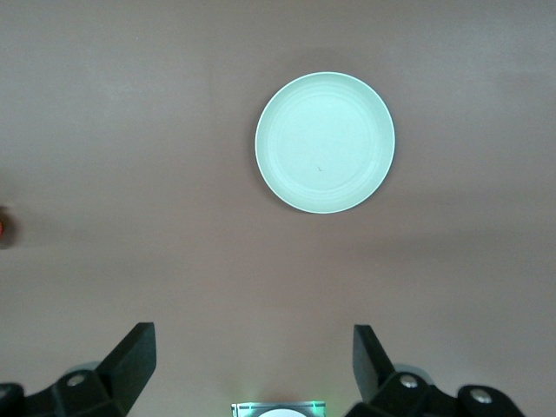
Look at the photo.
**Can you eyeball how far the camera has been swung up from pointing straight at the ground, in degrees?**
13°.

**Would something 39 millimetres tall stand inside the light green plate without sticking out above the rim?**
No.

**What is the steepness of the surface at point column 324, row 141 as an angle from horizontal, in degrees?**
2°.

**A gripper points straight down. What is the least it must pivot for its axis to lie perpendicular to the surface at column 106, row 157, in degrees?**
0°.

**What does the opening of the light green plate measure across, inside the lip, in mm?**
212 millimetres.

